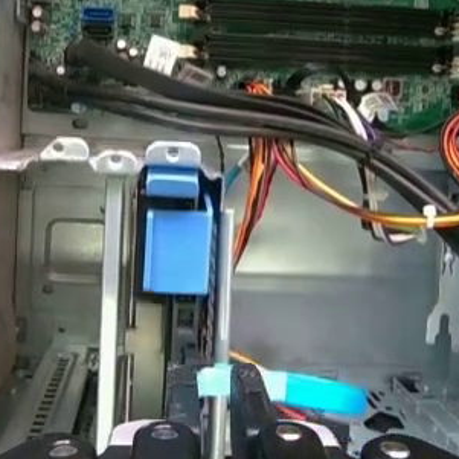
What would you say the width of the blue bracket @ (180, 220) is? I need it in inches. 0.9 in
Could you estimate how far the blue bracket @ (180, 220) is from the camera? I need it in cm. 19.2 cm
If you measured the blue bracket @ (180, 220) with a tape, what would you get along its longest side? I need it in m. 0.041 m
